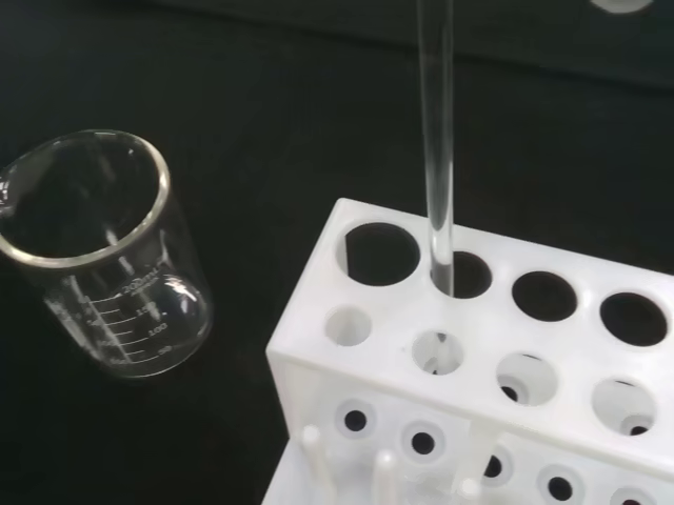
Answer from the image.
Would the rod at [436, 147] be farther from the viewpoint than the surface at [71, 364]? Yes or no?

no

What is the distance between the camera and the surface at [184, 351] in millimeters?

about 306 mm

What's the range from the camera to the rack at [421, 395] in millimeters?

about 202 mm

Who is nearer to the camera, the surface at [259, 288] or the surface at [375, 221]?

the surface at [375, 221]

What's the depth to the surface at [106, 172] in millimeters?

about 278 mm

